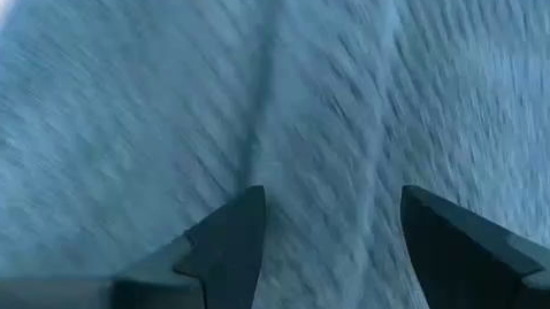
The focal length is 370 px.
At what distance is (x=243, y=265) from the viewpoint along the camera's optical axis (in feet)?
0.27

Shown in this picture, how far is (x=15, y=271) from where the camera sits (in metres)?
0.12

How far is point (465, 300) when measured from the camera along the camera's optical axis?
0.07m

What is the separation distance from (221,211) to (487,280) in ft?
0.18

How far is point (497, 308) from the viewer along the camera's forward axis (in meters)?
0.06

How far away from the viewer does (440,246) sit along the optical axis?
0.08 m

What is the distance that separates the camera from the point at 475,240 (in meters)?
0.07

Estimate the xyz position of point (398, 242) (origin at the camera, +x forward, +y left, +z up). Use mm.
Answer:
(121, -41, -29)

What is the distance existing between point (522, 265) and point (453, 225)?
1.7cm

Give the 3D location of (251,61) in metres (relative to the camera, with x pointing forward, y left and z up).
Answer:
(0.117, 0.007, 0.029)

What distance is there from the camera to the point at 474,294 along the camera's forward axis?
6.9cm

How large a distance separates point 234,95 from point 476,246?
0.262 ft

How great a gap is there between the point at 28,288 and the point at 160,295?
14mm

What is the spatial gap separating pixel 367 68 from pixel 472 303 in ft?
0.24

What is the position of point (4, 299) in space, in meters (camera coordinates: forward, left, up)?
(0.037, 0.025, -0.014)

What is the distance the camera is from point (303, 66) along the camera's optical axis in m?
0.12

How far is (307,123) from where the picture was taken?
4.66 inches
